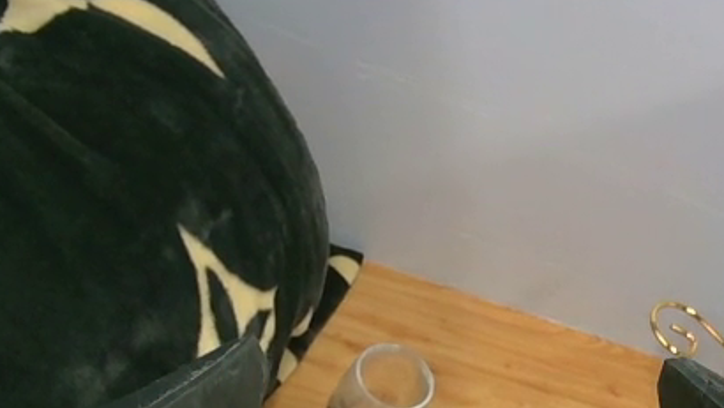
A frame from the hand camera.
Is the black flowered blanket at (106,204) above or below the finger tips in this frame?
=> The black flowered blanket at (106,204) appears above the finger tips in the frame.
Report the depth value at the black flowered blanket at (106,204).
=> From the viewpoint of this photo, the black flowered blanket at (106,204) is 0.345 m away.
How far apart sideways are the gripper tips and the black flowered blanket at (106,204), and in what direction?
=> Measured left/right from the fingertips, the black flowered blanket at (106,204) sits 0.181 m to the left.
